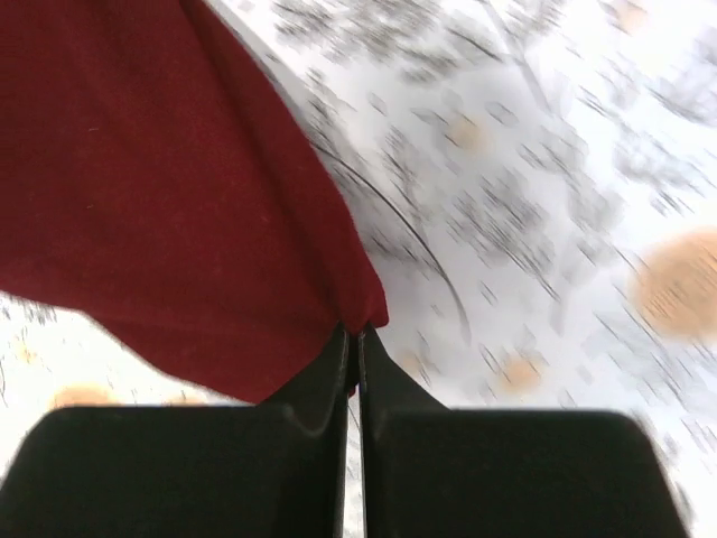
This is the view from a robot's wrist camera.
<question>Looking at this photo, what's the depth of the spot at (527, 287)? (in cm)</question>
<answer>15.8</answer>
<question>How far away from the viewer does the spot at (213, 200) sit? (in cm)</question>
<answer>15.9</answer>
<question>At what distance from the camera does the spot at (263, 219) appear? (in cm)</question>
<answer>15.9</answer>
<question>Can you estimate how far the spot at (262, 182) is from the spot at (263, 219)? (in cm)</question>
<answer>1.3</answer>
<question>What is the depth value of the spot at (239, 64)? (in cm)</question>
<answer>14.2</answer>
<question>Tell me the distance between the spot at (239, 64) and the spot at (506, 132). (in cm)</question>
<answer>8.9</answer>
<question>Distance of the spot at (527, 287) relative to the spot at (301, 20)? (in cm)</question>
<answer>11.7</answer>
